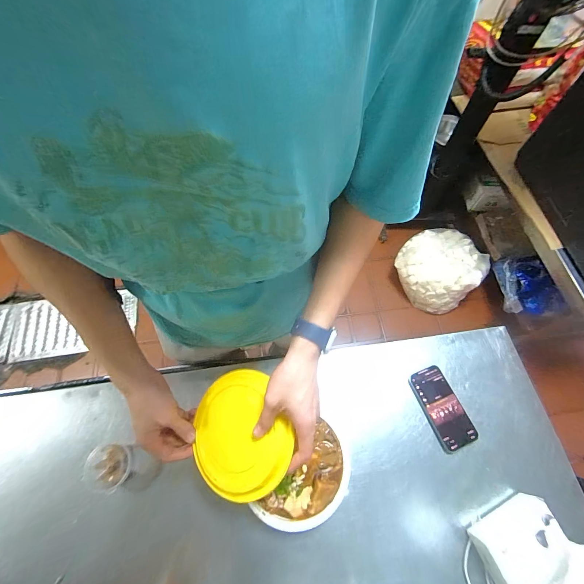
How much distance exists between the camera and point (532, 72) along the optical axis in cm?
119.4

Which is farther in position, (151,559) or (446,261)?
(446,261)

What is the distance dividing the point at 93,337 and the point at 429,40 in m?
0.473

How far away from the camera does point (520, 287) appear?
126.2 cm

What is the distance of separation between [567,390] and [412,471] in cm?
149.5

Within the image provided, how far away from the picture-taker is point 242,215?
0.243 metres

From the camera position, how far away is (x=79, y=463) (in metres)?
0.519

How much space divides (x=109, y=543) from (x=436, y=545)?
54.4 centimetres

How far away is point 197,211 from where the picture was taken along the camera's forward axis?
0.242 m

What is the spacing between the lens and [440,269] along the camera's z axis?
4.350 ft

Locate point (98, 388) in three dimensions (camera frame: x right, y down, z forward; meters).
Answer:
(-0.360, 0.181, 0.567)

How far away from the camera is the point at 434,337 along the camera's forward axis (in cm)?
59.8

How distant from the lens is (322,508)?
435 mm

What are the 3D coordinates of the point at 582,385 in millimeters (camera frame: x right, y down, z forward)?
(1444, 458, 1342)

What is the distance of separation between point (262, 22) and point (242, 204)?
0.110 meters

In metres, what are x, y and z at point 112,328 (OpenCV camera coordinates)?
(-0.247, 0.050, 0.417)

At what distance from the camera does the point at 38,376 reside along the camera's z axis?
134.4 cm

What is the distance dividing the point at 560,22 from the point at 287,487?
2040mm

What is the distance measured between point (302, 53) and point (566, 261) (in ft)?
4.232

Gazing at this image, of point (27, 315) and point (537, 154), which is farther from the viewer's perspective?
point (27, 315)

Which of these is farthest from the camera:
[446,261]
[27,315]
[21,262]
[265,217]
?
[27,315]

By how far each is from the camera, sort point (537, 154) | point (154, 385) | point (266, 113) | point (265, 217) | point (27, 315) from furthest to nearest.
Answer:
point (27, 315) → point (537, 154) → point (154, 385) → point (265, 217) → point (266, 113)

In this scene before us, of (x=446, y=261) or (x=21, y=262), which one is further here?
(x=446, y=261)
